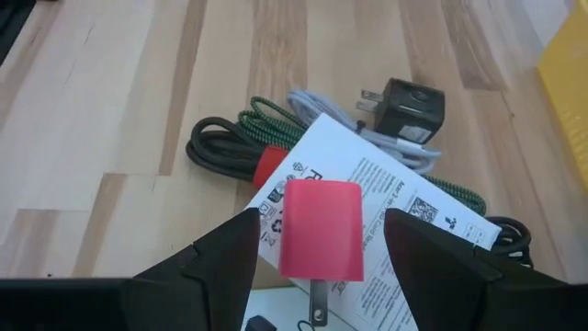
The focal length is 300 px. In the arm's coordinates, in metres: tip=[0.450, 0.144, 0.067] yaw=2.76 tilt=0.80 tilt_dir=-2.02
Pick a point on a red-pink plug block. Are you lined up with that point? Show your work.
Red-pink plug block: at (322, 231)
Going straight down, the gripper lands at: (322, 222)
Gap right in the picture ≈ 0.000 m
Gap up in the picture ≈ -0.003 m
Picture right, in the arm's axes = (cos(yaw), sin(yaw)) = (cos(2.76), sin(2.76)) = (-0.928, 0.372)
Picture up, in the arm's axes = (-sin(yaw), cos(yaw)) = (-0.372, -0.928)
Move = gap right * picture right + gap up * picture up = 0.000 * (-0.928, 0.372) + (-0.003) * (-0.372, -0.928) = (0.001, 0.003) m
Goal = tip + move = (0.450, 0.144) + (0.001, 0.003) = (0.451, 0.147) m
Distance to move = sqrt(0.001^2 + 0.003^2) = 0.003 m
Lined up (within 0.02 m)? 0.003 < 0.02, so yes
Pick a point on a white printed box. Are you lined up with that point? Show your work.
White printed box: at (390, 197)
Going straight down, the gripper lands at: (322, 222)
Gap right in the picture ≈ 0.042 m
Gap up in the picture ≈ 0.022 m
Picture right, in the arm's axes = (cos(yaw), sin(yaw)) = (cos(2.76), sin(2.76)) = (-0.928, 0.372)
Picture up, in the arm's axes = (-sin(yaw), cos(yaw)) = (-0.372, -0.928)
Move = gap right * picture right + gap up * picture up = 0.042 * (-0.928, 0.372) + 0.022 * (-0.372, -0.928) = (-0.047, -0.005) m
Goal = tip + move = (0.450, 0.144) + (-0.047, -0.005) = (0.403, 0.139) m
Distance to move = sqrt((-0.047)^2 + (-0.005)^2) = 0.047 m
Lined up (within 0.02 m)? 0.047 >= 0.02, so no
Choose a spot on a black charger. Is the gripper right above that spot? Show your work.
Black charger: at (411, 109)
Going straight down, the gripper lands at: (322, 222)
Gap right in the picture ≈ 0.068 m
Gap up in the picture ≈ 0.086 m
Picture right, in the arm's axes = (cos(yaw), sin(yaw)) = (cos(2.76), sin(2.76)) = (-0.928, 0.372)
Picture up, in the arm's axes = (-sin(yaw), cos(yaw)) = (-0.372, -0.928)
Move = gap right * picture right + gap up * picture up = 0.068 * (-0.928, 0.372) + 0.086 * (-0.372, -0.928) = (-0.095, -0.055) m
Goal = tip + move = (0.450, 0.144) + (-0.095, -0.055) = (0.355, 0.089) m
Distance to move = sqrt((-0.095)^2 + (-0.055)^2) = 0.110 m
Lined up (within 0.02 m)? 0.110 >= 0.02, so no
